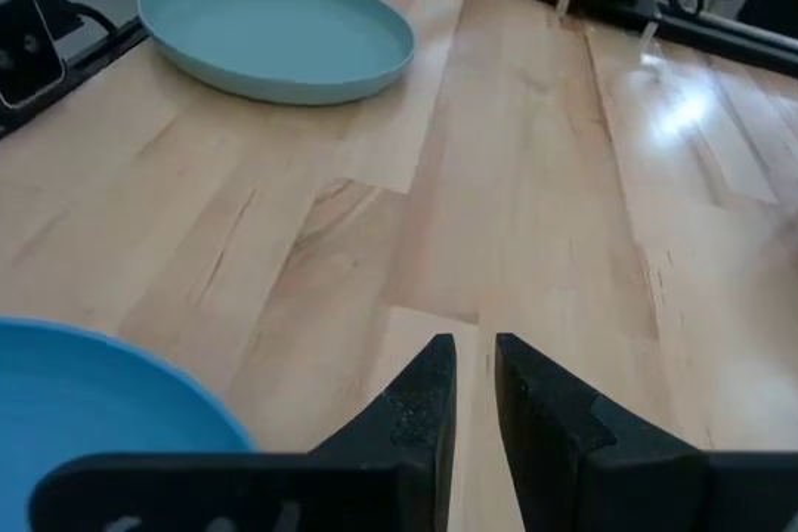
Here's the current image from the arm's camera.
Question: To tow the pale teal plate @ (278, 45) further from the centre of the photo, which side of it should the rope be tied to, right or left?
Answer: left

Question: If the pale teal plate @ (278, 45) were slid sideways to the farther side edge of the photo, which edge would it reach, left or right?
Answer: right

